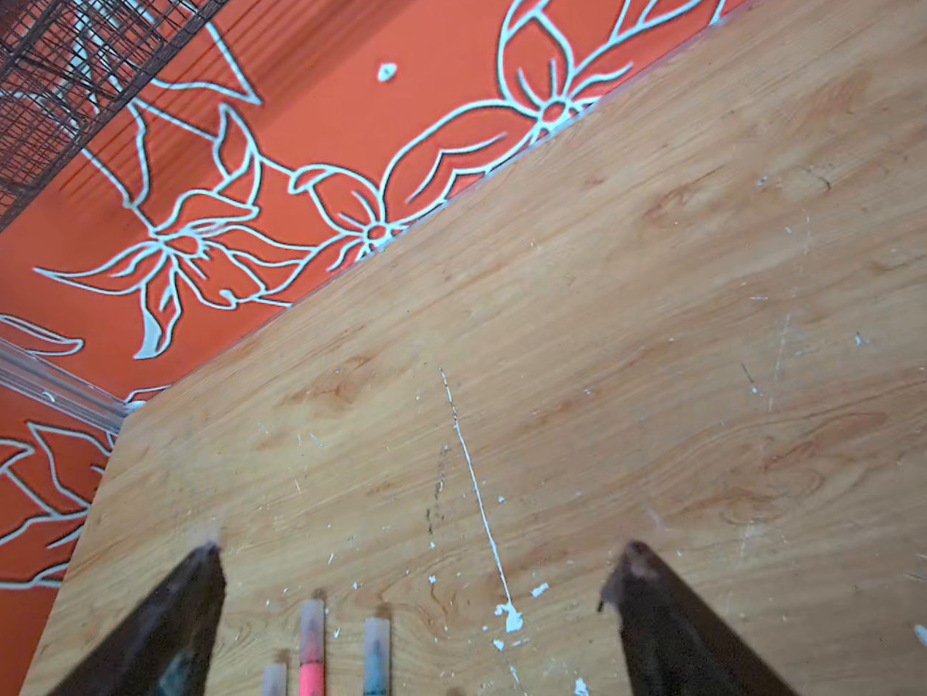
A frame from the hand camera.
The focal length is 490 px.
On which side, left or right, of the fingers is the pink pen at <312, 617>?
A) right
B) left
B
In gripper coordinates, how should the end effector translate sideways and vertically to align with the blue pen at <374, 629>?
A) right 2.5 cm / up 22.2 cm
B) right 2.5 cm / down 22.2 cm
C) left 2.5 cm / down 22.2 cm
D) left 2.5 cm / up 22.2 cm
C
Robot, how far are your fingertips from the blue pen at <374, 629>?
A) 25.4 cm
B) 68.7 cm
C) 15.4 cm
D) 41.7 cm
A
